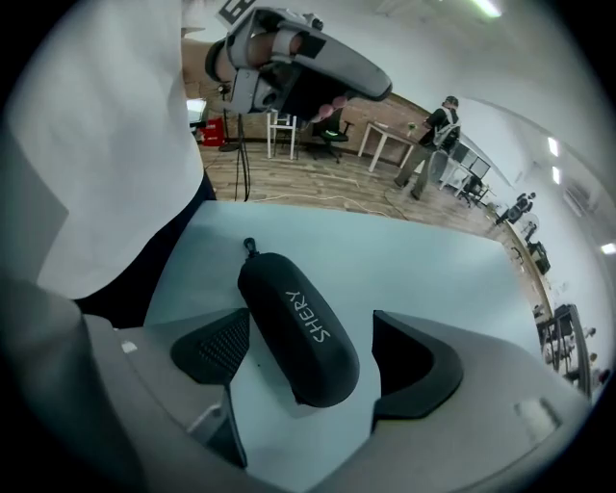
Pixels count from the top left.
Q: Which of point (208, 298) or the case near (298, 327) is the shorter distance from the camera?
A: The case near (298, 327) is the nearer one.
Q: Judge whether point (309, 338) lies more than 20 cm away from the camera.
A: No
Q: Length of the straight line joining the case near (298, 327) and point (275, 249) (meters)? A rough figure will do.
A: ~0.12 m
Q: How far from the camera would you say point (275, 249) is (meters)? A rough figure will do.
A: Depth: 0.21 m.
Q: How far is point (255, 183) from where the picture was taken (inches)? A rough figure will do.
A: Its depth is about 65 in.
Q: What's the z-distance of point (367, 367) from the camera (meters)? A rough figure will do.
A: It's about 0.13 m away.
